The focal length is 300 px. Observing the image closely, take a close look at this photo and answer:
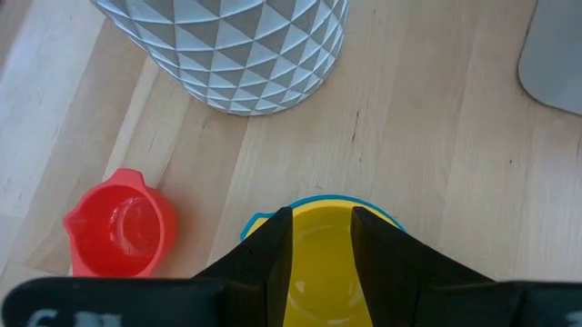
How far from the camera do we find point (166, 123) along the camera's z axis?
0.219m

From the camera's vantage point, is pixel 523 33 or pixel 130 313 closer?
pixel 130 313

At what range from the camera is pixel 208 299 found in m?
0.036

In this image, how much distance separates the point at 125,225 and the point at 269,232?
0.522 ft

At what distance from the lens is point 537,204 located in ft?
0.615

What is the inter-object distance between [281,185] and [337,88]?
0.081 m

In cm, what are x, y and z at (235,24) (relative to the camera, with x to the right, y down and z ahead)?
(-2.2, -5.4, 11.2)

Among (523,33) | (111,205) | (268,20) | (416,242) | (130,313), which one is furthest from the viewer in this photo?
(523,33)

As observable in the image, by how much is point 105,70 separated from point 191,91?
0.342ft

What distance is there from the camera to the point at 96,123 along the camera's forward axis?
22.5 cm

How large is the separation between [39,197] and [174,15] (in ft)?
0.655

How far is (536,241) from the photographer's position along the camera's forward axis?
183 millimetres

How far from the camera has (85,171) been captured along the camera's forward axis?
217 millimetres

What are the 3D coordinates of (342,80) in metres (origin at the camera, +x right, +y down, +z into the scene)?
(0.035, -0.063, 0.214)

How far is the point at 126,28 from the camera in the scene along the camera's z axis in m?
0.123

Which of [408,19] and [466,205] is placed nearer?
[466,205]

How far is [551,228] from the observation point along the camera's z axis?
0.602ft

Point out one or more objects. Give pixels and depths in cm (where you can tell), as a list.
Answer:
- red-orange cup (123, 222): 19.7 cm
- yellow plastic cup (317, 259)
- teal cup (342, 197)
